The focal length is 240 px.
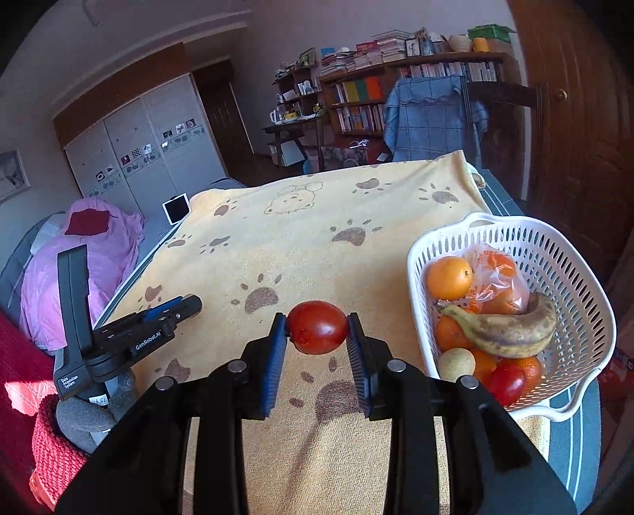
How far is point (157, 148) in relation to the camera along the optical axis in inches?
109.79

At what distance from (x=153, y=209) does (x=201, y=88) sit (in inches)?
112.63

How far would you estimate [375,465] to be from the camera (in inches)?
4.85

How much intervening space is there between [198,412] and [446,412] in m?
0.083

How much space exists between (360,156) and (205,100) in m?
4.680

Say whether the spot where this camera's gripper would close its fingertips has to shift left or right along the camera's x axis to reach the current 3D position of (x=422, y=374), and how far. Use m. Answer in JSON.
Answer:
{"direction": "right", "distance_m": 0.036}

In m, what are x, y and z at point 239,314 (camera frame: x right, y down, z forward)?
(-0.089, 0.065, 0.277)

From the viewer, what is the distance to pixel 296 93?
2406 mm

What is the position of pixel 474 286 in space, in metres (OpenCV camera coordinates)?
(0.120, 0.020, 0.154)

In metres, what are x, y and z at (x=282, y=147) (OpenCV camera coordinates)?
(-0.423, -1.496, 3.007)

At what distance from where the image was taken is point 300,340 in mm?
108

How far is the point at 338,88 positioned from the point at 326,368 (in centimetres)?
218.8

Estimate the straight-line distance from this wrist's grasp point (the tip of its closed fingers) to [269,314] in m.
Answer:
0.148

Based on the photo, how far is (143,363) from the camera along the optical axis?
24.6 centimetres

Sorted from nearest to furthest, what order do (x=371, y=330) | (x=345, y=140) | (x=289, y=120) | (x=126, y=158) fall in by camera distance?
1. (x=371, y=330)
2. (x=345, y=140)
3. (x=289, y=120)
4. (x=126, y=158)

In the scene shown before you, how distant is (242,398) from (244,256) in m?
0.301

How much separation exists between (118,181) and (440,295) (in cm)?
408.4

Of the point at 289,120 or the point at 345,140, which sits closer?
the point at 345,140

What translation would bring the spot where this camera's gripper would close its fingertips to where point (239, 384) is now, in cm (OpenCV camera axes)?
(-2.6, 0.5, -5.8)

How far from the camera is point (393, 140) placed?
126.3 cm

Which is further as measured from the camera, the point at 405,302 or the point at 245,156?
the point at 245,156

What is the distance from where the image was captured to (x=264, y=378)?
2.89 inches

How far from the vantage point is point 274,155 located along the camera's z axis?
129.70 inches

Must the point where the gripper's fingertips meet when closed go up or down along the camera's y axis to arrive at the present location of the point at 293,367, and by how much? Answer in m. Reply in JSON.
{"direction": "down", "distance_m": 0.063}

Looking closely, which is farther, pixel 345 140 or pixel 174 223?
pixel 345 140

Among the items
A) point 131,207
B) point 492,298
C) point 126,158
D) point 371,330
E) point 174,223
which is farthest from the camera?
point 131,207

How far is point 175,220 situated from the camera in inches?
57.50
